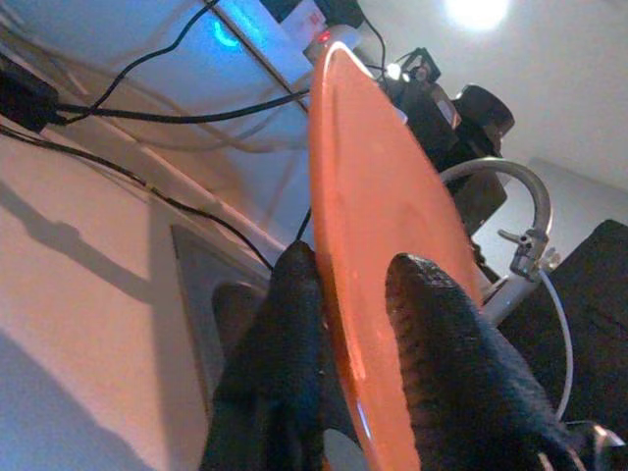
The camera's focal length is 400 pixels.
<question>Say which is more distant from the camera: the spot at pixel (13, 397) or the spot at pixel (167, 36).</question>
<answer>the spot at pixel (167, 36)</answer>
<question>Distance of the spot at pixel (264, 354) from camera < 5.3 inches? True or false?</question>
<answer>true</answer>
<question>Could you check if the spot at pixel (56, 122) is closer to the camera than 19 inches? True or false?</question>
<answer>true</answer>
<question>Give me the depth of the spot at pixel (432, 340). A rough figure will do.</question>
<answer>3 inches</answer>
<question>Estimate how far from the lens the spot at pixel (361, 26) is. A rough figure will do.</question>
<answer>22 inches</answer>
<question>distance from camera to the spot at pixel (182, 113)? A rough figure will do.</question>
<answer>18 inches</answer>
